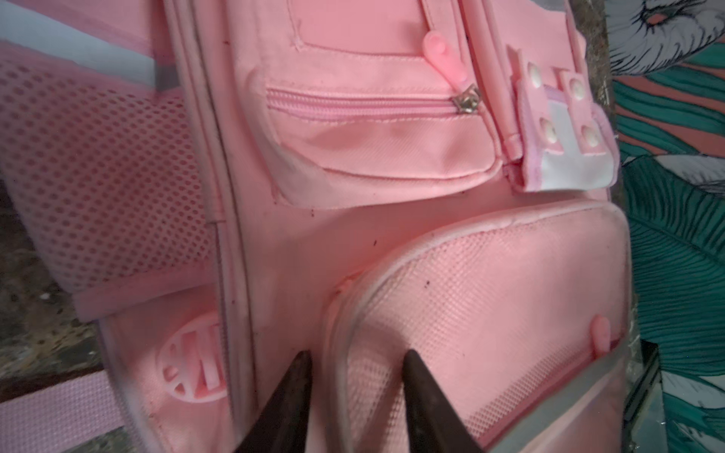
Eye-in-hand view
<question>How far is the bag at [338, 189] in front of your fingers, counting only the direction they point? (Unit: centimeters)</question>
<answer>2.3</answer>
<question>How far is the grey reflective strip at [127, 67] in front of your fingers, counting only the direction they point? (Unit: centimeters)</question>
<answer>7.0</answer>
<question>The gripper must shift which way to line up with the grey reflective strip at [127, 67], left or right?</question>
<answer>left</answer>
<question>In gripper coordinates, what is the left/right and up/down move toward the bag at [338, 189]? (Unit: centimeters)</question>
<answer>left 0.5 and up 5.6</answer>
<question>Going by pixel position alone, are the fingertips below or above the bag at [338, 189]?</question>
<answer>below</answer>
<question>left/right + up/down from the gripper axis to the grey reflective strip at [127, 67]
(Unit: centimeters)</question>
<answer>left 10.1 and up 9.3</answer>
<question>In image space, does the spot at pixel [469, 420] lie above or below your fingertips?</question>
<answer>below</answer>
